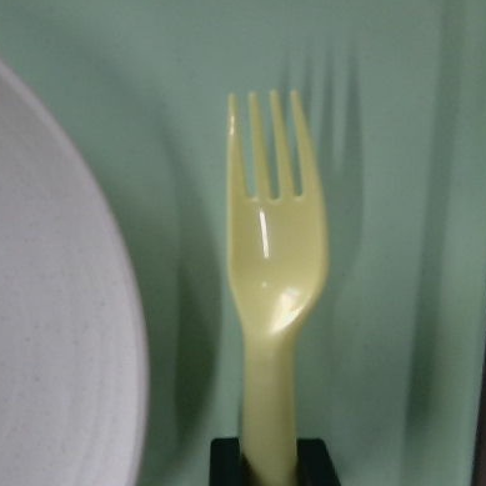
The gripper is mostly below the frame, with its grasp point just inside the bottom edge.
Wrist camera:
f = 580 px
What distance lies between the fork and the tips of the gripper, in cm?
6.9 centimetres.
